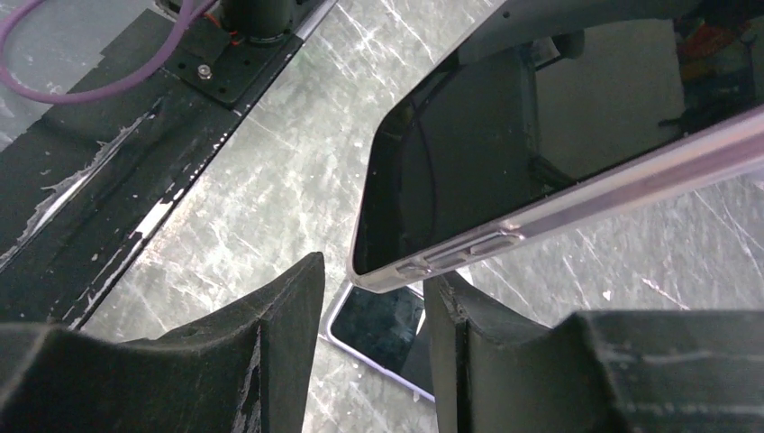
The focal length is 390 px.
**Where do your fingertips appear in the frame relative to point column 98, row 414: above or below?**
Above.

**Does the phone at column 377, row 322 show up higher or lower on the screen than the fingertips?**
Lower.

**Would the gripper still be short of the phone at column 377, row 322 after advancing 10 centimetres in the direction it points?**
No.

